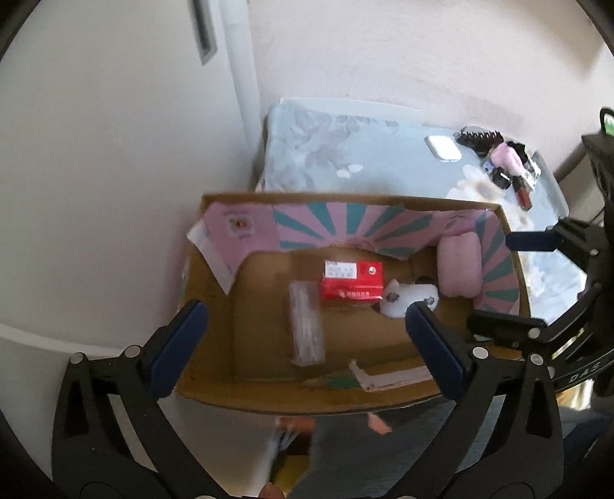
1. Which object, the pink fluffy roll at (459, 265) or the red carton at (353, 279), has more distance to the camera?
pink fluffy roll
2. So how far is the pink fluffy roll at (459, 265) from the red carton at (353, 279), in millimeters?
149
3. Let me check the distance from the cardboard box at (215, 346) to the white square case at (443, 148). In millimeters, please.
473
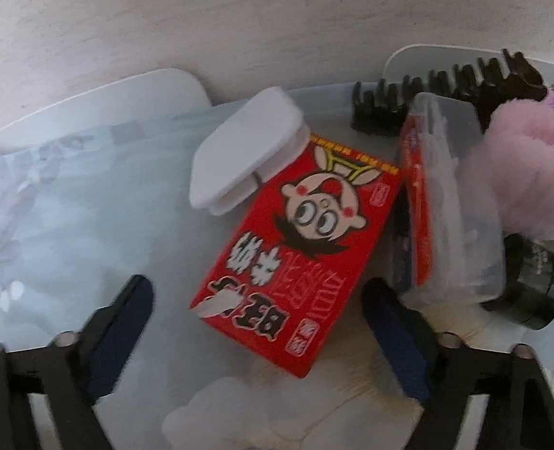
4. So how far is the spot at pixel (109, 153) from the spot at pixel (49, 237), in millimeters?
63
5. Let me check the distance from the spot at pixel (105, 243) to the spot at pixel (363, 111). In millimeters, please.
140
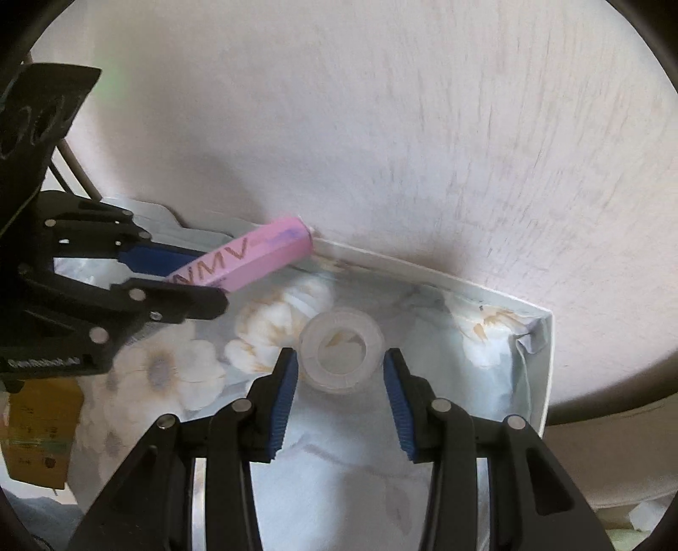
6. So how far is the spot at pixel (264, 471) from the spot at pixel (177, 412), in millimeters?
104
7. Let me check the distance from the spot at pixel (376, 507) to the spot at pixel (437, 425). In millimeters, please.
158
